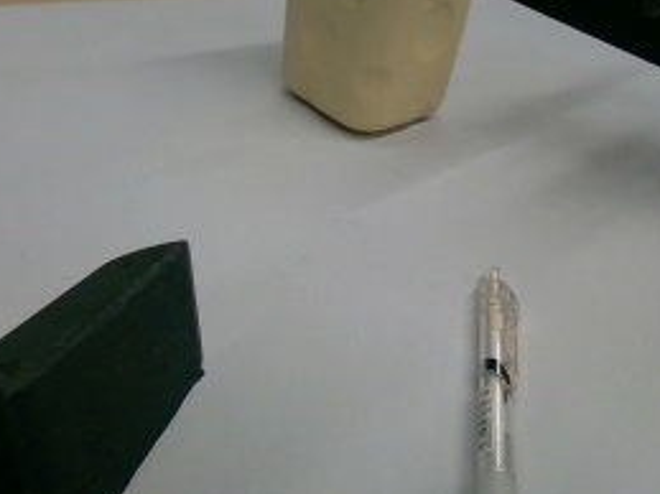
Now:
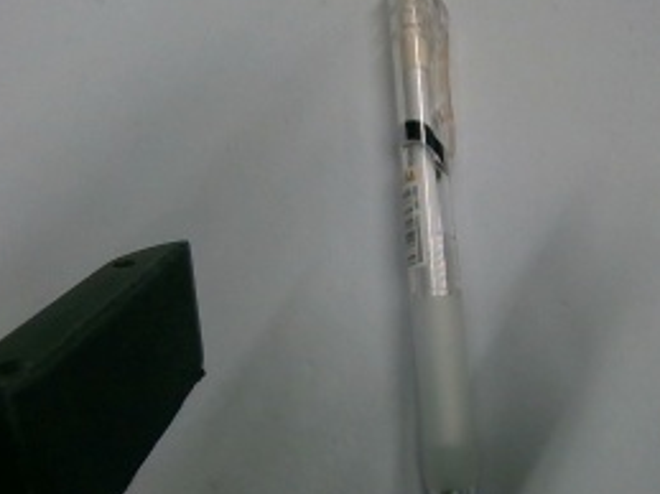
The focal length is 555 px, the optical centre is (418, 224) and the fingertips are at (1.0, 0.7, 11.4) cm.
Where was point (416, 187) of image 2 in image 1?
[490, 398]
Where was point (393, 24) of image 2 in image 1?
[482, 303]
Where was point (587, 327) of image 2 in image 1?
out of view
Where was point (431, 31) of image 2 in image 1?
[507, 311]
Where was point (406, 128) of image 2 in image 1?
[486, 363]
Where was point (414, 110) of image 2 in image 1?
[492, 353]
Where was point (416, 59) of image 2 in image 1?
[496, 324]
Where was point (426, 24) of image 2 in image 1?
[504, 305]
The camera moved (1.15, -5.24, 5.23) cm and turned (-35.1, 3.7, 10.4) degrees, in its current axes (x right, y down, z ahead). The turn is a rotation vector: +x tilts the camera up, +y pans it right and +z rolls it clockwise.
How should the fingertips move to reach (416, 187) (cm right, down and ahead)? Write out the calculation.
Match in image 1: (490, 398)
Lens distortion: small
Without the rotation = (490, 398) rotated by (35.1, -3.7, -10.4) degrees = (452, 36)
Shift in y = 36 - 187 = -151 px
Pixels from centre = 36 - 224 = -188 px
Depth = (focal length * move down - pixels from centre * move ahead) / shift = (555 * (-5.24) - (-188) * 5.23) / (-151) = (-2908.2 - (-983.24)) / (-151) = -1924.96 / (-151) = 12.7 cm
Right of the camera = (x - centre x) * depth / focal length = (416 - 418) * 12.7 / 555 = 0.0 cm
Down from the camera = (y - centre y) * depth / focal length = (187 - 224) * 12.7 / 555 = -0.8 cm
From the fingertips = (right, down, depth) - fingertips = (0.0, -0.8, 12.7) - (1.0, 0.7, 11.4) = (-1.0, -1.5, 1.3) cm
Is that point where the fingertips would close? no
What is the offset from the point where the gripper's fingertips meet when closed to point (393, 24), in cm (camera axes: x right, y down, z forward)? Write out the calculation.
Match in image 1: (482, 303)
Lens distortion: small
Without the rotation = (482, 303) rotated by (35.1, -3.7, -10.4) degrees = (431, -68)
Shift in y = -68 - 24 = -92 px
Pixels from centre = -68 - 224 = -292 px
Depth = (focal length * move down - pixels from centre * move ahead) / shift = (555 * (-5.24) - (-292) * 5.23) / (-92) = (-2908.2 - (-1527.16)) / (-92) = -1381.04 / (-92) = 15.0 cm
Right of the camera = (x - centre x) * depth / focal length = (393 - 418) * 15.0 / 555 = -0.7 cm
Down from the camera = (y - centre y) * depth / focal length = (24 - 224) * 15.0 / 555 = -5.4 cm
From the fingertips = (right, down, depth) - fingertips = (-0.7, -5.4, 15.0) - (1.0, 0.7, 11.4) = (-1.7, -6.1, 3.6) cm
Is that point where the fingertips would close? no
